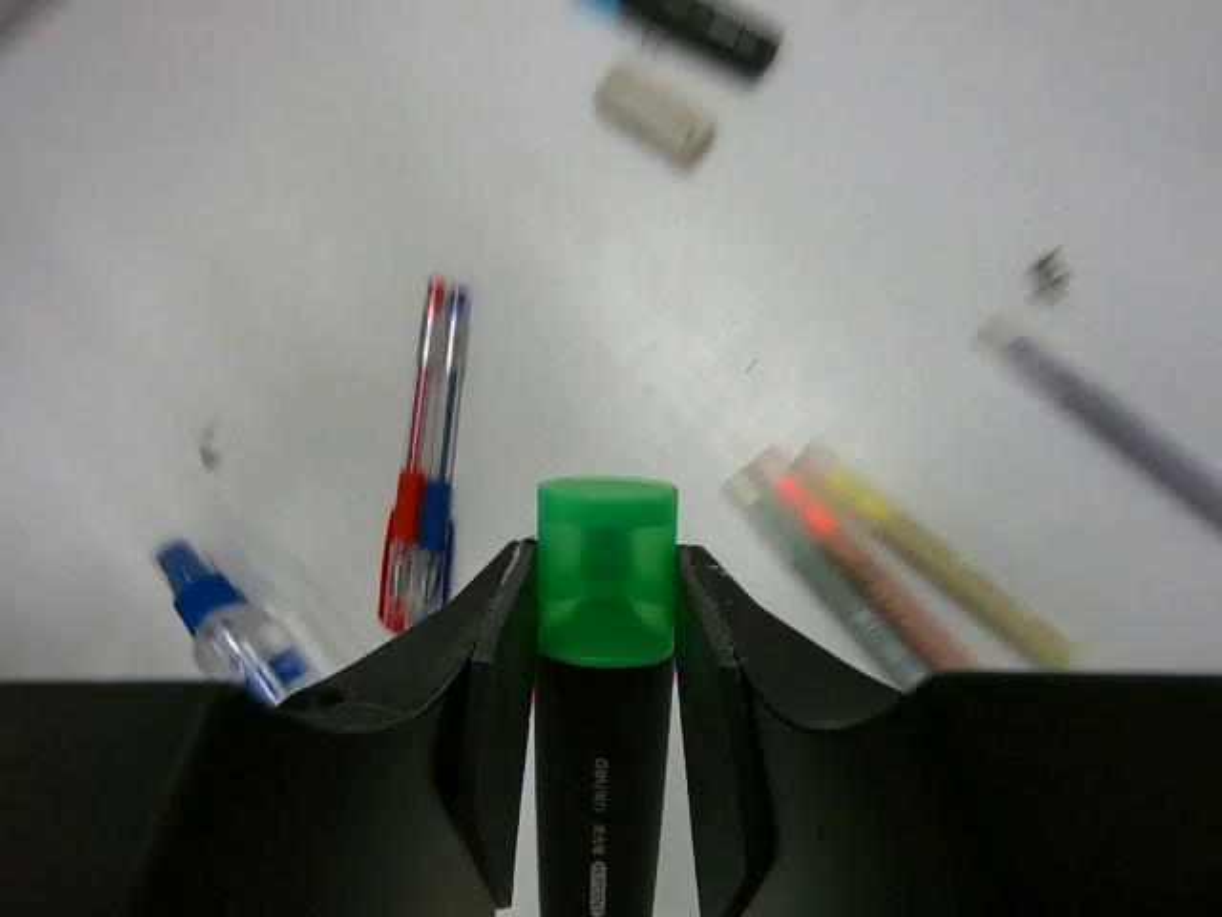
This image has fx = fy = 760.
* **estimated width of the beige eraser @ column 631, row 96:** 0.025 metres
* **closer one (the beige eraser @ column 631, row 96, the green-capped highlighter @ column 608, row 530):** the green-capped highlighter
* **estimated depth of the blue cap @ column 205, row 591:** 0.291 metres
